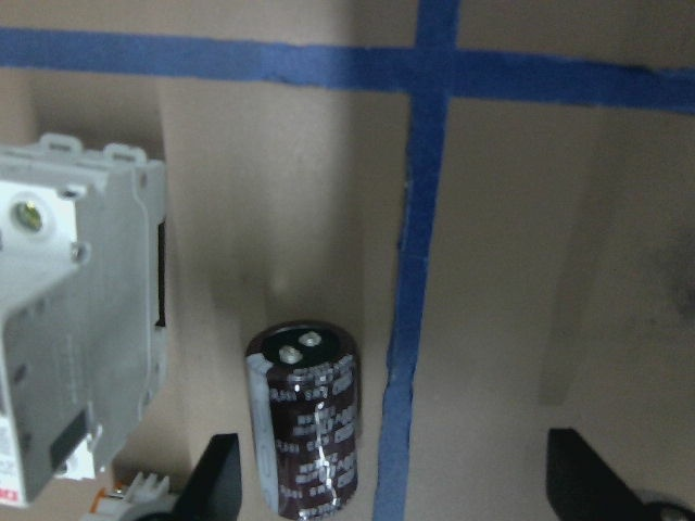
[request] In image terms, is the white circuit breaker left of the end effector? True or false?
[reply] true
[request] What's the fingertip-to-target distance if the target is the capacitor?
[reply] About 3.9 cm straight-line.
